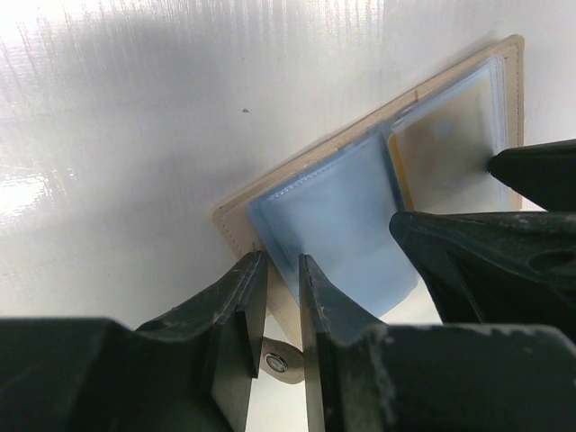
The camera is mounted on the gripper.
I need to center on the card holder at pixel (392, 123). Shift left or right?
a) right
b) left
a) right
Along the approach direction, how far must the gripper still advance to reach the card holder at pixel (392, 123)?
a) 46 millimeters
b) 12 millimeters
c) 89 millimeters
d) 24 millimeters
a) 46 millimeters
